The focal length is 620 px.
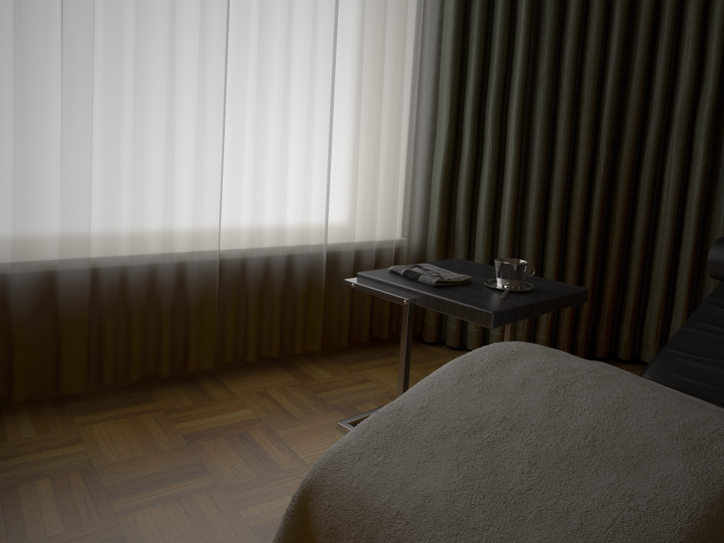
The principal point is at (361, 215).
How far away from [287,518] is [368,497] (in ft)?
0.61

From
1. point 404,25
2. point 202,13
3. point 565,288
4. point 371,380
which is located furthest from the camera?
point 404,25

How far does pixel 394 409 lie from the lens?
1206 mm

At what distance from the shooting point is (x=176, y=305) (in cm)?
229

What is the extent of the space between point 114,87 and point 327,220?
949mm

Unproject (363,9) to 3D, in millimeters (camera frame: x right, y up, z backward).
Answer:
(7, 826, -2506)

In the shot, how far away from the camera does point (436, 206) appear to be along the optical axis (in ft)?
9.16

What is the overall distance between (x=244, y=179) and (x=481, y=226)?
105cm

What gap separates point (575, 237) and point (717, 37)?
38.2 inches

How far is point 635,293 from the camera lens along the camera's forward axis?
273 cm

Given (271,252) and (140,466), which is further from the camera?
(271,252)

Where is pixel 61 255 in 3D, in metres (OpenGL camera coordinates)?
(-0.97, -0.13, -2.01)

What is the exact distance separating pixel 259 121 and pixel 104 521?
54.8 inches

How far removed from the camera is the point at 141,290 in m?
2.18

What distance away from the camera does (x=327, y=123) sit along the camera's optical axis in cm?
250

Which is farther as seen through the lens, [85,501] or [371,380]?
[371,380]

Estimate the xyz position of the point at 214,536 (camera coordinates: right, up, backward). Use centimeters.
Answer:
(-34, -75, -146)

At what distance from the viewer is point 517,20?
2.63 m

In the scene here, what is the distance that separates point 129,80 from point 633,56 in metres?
1.99

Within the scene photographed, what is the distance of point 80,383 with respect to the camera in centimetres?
209

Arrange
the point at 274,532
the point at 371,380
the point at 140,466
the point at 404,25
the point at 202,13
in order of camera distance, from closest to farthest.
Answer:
1. the point at 274,532
2. the point at 140,466
3. the point at 202,13
4. the point at 371,380
5. the point at 404,25

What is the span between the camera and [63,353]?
205 centimetres

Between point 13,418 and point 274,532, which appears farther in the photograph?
point 13,418
